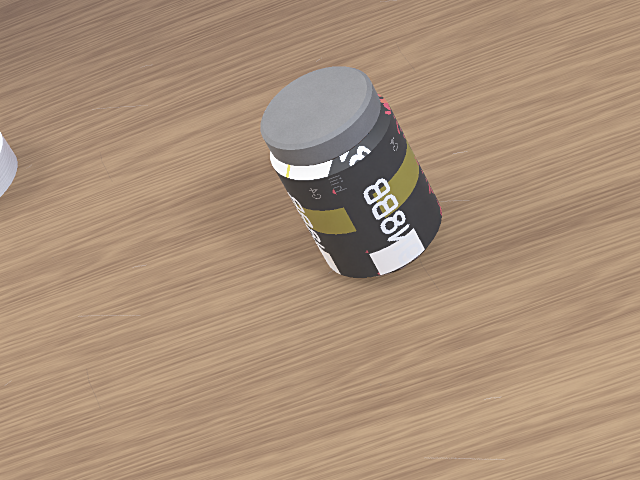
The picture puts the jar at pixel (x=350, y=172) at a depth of 115.6 centimetres.
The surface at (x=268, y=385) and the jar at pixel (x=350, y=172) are 11.6 centimetres apart.
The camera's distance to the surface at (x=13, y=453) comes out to 122.4 centimetres.
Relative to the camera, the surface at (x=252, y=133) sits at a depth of 134.5 centimetres.
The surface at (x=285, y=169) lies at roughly 117.0 centimetres from the camera.
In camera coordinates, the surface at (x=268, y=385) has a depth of 118.1 centimetres.
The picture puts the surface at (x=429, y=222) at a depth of 119.8 centimetres.
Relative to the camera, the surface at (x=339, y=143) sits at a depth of 114.8 centimetres.
